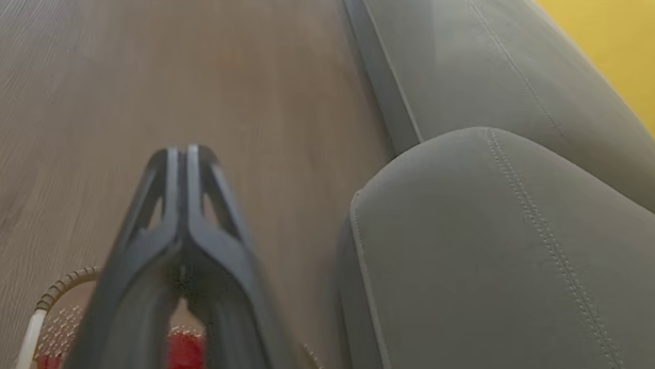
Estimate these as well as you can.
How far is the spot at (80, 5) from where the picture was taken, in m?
0.853 metres, roughly.
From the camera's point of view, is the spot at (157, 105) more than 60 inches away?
No.
